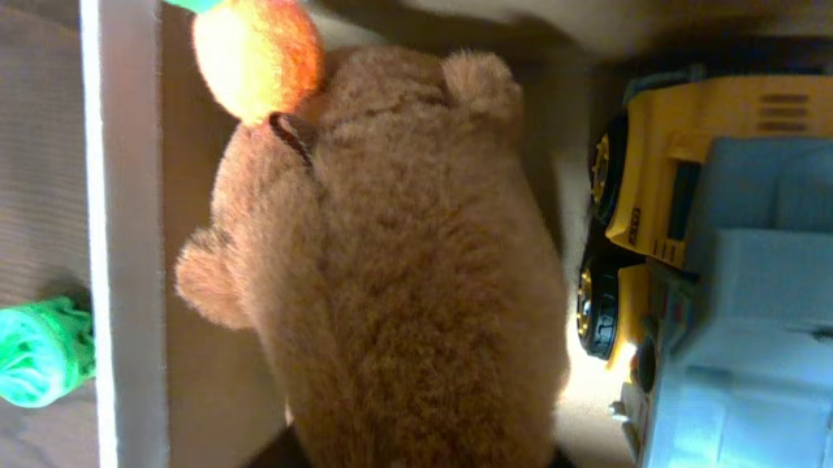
For the toy truck at (x=707, y=281), what's the left/right correction for the gripper? Answer in a sentence.
The TCP must translate sideways to align with the toy truck at (x=707, y=281), by 5.2 centimeters to the right.
Work out how far left or right the brown plush at (x=371, y=254) is from the claw. Answer in a sentence.
The sideways correction needed to align the end effector with the brown plush at (x=371, y=254) is 0.7 centimeters to the left.
